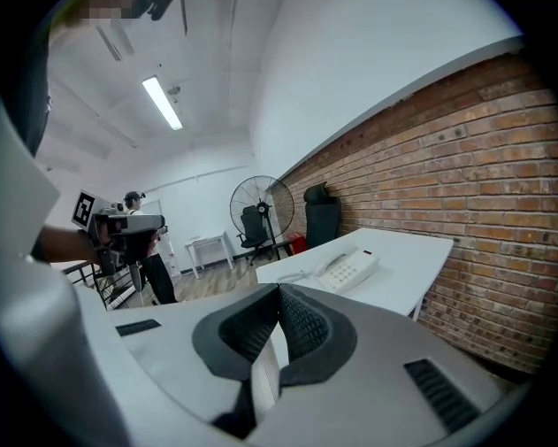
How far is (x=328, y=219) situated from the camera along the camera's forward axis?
3.589 ft

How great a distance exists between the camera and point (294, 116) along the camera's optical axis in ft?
3.53

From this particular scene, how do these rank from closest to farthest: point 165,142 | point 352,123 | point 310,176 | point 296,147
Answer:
point 352,123
point 296,147
point 310,176
point 165,142

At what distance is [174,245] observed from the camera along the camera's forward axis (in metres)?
2.75

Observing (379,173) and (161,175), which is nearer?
(379,173)

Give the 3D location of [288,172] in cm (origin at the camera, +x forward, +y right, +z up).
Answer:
(168.5, 12.8, 67.2)

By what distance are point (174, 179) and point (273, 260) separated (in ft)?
9.77

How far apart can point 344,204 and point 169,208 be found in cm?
354.9

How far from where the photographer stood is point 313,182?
4.606 ft

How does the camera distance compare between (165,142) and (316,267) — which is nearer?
(316,267)

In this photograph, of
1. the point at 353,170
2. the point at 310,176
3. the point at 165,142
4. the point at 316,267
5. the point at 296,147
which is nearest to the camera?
the point at 316,267

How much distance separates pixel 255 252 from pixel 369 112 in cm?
302.7

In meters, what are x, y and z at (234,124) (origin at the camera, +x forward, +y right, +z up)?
(2.780, -1.095, 2.452)

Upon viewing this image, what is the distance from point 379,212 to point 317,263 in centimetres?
55.5

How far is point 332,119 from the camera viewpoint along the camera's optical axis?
0.72 meters

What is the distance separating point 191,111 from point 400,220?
351.3cm

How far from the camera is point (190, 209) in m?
2.79

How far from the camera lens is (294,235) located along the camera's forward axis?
6.640ft

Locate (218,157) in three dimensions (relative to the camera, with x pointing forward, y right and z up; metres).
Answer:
(2.869, -1.446, 1.594)

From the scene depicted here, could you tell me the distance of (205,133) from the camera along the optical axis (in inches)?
107.10

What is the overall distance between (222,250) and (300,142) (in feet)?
9.18

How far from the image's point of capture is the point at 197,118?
215.1cm

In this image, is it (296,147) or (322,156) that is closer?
(322,156)
